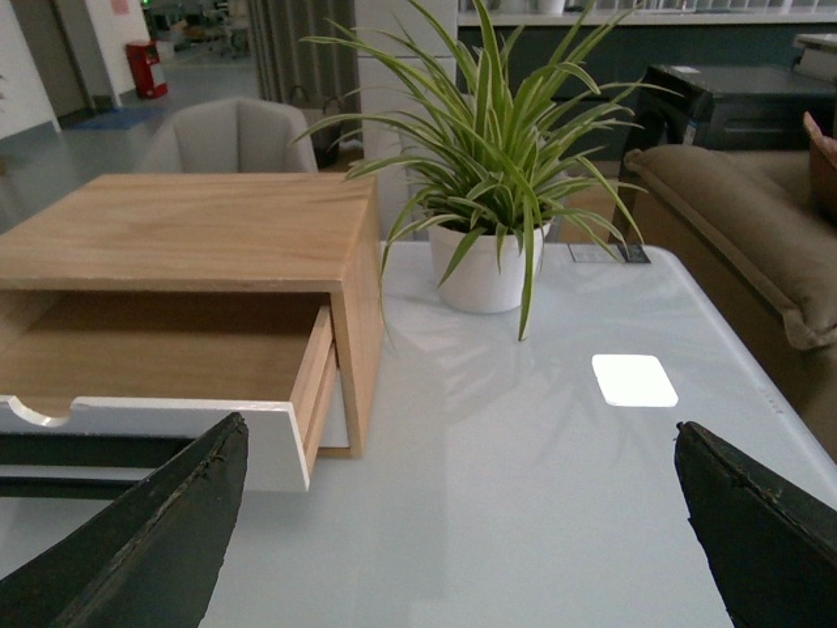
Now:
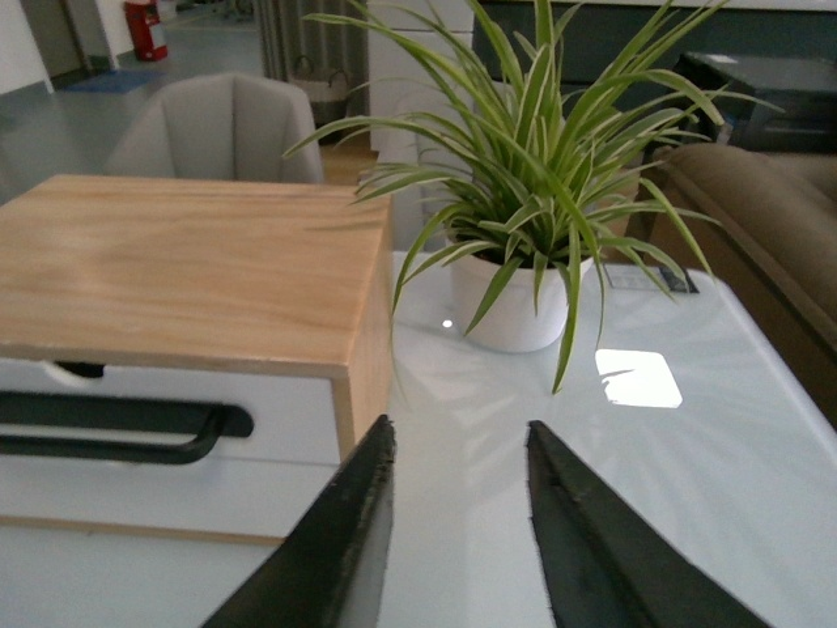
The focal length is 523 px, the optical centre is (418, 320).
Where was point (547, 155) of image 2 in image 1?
[501, 142]
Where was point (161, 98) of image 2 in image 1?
[173, 122]
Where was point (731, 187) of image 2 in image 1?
[692, 181]
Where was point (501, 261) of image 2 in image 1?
[467, 230]
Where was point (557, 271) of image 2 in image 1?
[515, 236]
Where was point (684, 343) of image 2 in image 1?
[635, 301]
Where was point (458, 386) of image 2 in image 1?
[439, 340]
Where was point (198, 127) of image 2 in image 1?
[206, 146]
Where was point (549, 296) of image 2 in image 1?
[512, 260]
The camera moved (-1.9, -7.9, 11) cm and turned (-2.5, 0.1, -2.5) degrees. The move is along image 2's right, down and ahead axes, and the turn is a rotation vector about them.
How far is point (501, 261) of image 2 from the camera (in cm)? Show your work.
Same point in image 1: (467, 230)
Lens distortion: small
With the camera's turn undone = (467, 230) rotated by (2.5, -0.1, 2.5) degrees = (471, 209)
Disparity in y = 209 - 261 = -52 px
Pixels from centre = 209 - 320 = -111 px
Depth = (focal length * move down - pixels from centre * move ahead) / disparity = (523 * (-7.9) - (-111) * 11) / (-52) = (-4131.7 - (-1221)) / (-52) = -2910.7 / (-52) = 56.0 cm
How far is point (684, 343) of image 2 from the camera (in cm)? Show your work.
Same point in image 1: (635, 301)
Lens distortion: small
With the camera's turn undone = (635, 301) rotated by (2.5, -0.1, 2.5) degrees = (636, 288)
Disparity in y = 288 - 343 = -55 px
Pixels from centre = 288 - 320 = -32 px
Depth = (focal length * move down - pixels from centre * move ahead) / disparity = (523 * (-7.9) - (-32) * 11) / (-55) = (-4131.7 - (-352)) / (-55) = -3779.7 / (-55) = 68.7 cm
